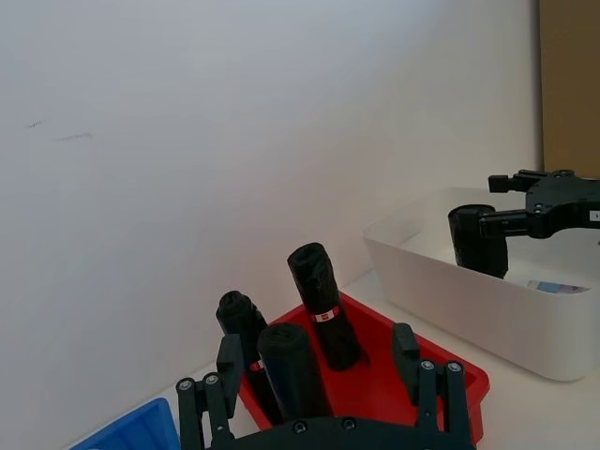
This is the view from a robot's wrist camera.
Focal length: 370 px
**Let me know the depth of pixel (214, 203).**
Pixel (214, 203) has a depth from the camera of 49.9 cm.

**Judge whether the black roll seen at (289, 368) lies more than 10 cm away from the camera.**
yes

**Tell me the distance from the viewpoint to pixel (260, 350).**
The distance between the lens and pixel (260, 350) is 28.0 cm.

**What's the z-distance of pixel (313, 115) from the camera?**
The depth of pixel (313, 115) is 55.0 cm.

